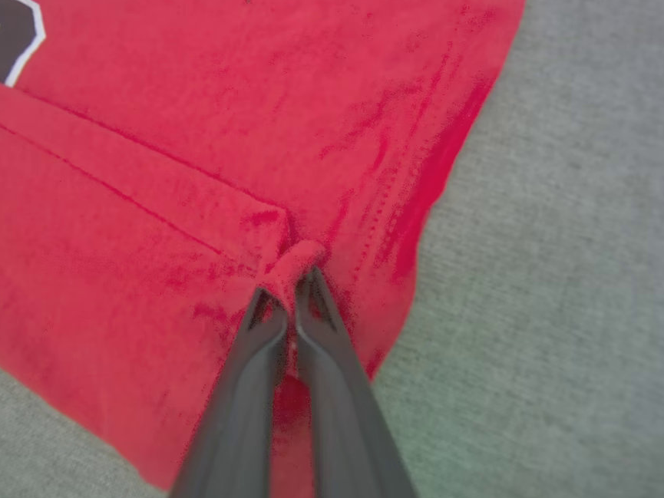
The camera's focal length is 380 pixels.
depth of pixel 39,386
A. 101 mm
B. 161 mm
A
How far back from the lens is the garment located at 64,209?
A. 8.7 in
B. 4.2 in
B
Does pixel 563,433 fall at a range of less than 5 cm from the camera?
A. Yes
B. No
B
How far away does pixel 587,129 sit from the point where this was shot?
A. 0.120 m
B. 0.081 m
A
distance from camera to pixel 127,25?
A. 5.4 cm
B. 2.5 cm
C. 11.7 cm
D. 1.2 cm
C
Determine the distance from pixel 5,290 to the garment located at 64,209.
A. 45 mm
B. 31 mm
B
